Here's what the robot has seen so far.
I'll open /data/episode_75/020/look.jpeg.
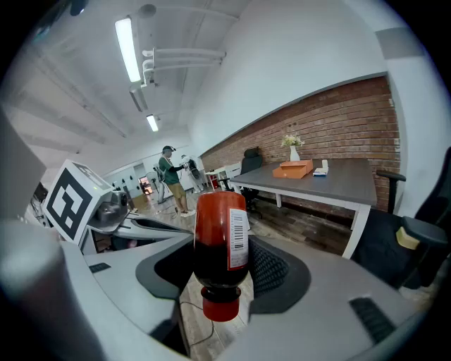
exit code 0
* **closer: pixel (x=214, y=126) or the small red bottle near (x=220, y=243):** the small red bottle near (x=220, y=243)
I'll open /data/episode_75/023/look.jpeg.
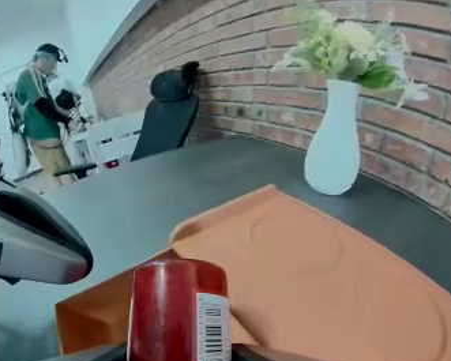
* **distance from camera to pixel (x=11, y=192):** 0.11 m
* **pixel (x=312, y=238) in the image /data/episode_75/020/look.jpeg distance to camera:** 0.84 m
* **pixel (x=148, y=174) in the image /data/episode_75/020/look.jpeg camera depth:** 4.02 m
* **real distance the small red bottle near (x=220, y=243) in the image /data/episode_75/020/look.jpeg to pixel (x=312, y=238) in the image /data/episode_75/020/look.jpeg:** 1.29 m
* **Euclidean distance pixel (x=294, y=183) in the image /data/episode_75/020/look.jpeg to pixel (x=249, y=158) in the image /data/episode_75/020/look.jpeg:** 1.17 m
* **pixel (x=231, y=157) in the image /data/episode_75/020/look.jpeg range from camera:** 2.39 m
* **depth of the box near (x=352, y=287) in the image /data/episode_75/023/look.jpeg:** 0.12 m
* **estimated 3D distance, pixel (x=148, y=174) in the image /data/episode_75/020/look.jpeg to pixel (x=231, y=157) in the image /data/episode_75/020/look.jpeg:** 3.84 m
